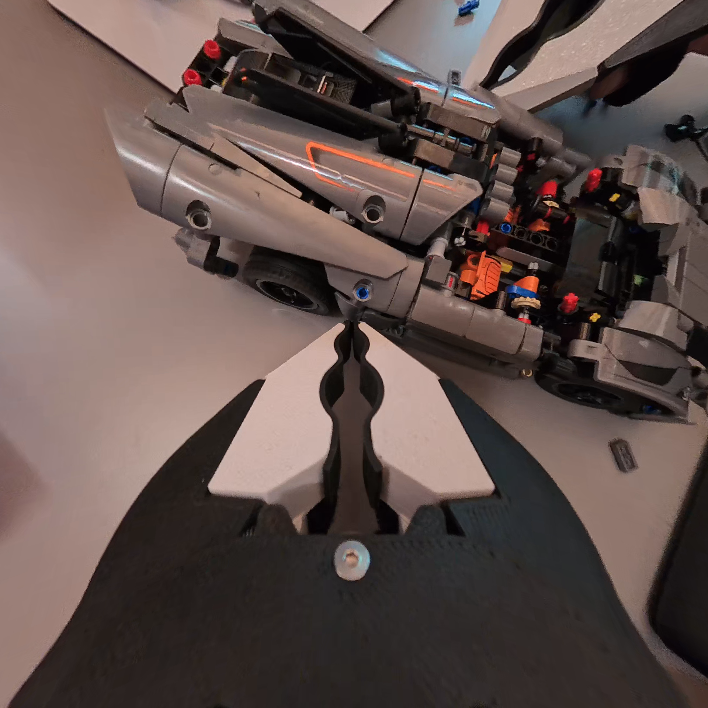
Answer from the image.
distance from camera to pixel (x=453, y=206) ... 11 centimetres
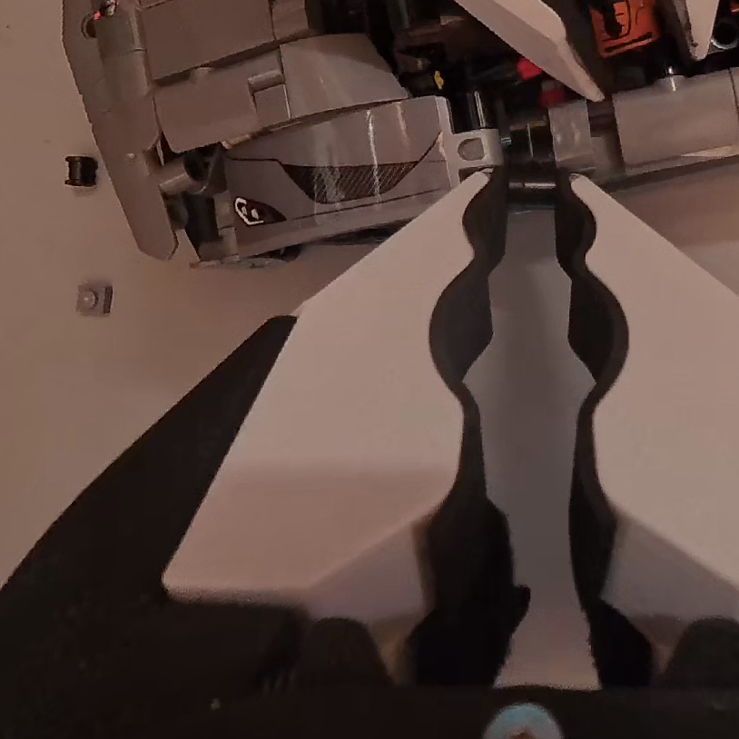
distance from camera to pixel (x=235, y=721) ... 6 centimetres
